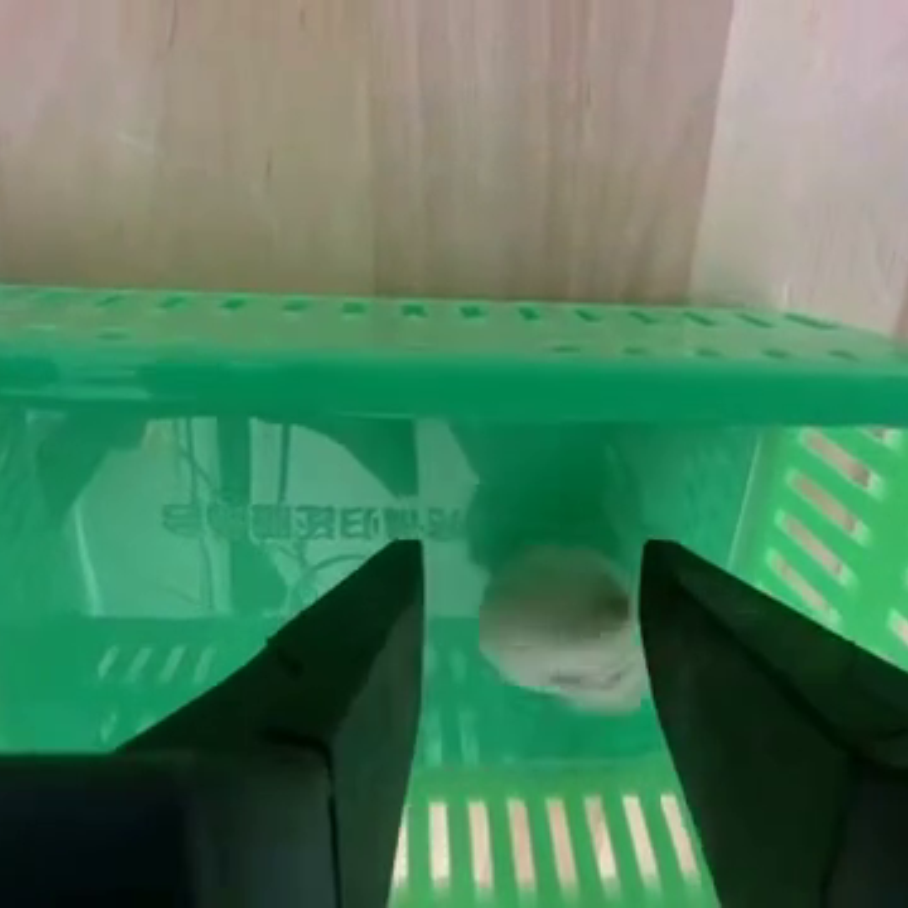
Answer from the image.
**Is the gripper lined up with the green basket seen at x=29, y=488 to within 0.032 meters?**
no

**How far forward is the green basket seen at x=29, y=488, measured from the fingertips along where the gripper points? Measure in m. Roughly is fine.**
Roughly 0.01 meters.

